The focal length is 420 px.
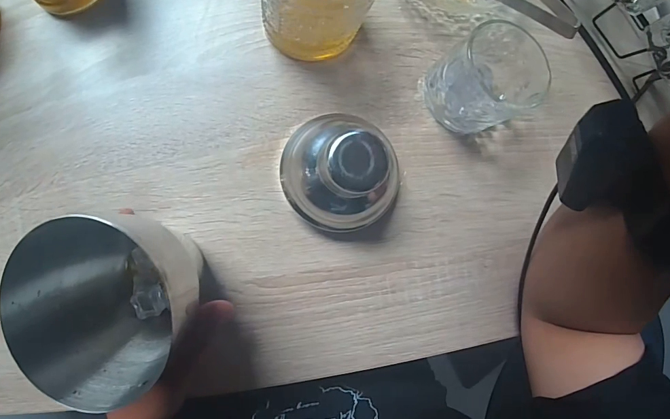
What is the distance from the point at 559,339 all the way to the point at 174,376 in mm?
267

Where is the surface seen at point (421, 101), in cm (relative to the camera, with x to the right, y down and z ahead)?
(7.0, -9.0, 33.1)

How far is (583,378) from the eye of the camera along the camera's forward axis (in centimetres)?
22.1

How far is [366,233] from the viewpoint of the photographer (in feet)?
1.050

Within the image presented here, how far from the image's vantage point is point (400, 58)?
1.081 feet

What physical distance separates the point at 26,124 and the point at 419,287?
0.357 metres

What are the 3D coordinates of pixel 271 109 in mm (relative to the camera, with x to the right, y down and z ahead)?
(-47, -78, 312)

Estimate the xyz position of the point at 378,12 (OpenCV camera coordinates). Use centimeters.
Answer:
(3.8, -16.9, 32.6)

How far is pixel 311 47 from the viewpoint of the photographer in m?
0.291

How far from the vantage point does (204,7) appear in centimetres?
30.6

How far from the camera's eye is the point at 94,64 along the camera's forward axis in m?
0.291

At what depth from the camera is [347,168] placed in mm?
237

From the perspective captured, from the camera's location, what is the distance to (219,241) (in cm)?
30.3

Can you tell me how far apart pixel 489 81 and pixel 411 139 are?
0.087m

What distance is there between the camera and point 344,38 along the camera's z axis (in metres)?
0.290
